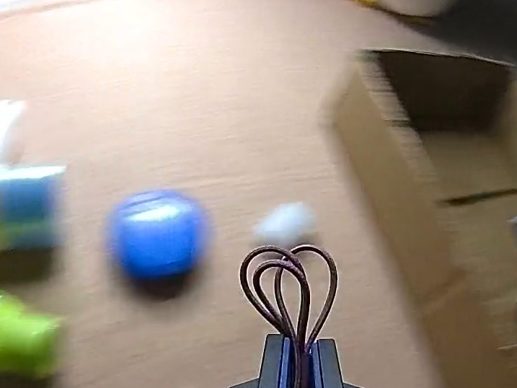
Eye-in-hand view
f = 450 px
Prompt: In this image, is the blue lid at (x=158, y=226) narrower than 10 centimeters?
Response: yes

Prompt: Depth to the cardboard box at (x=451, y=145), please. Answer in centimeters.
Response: 36.6 centimeters

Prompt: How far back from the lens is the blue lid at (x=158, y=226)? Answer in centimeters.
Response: 23.7 centimeters

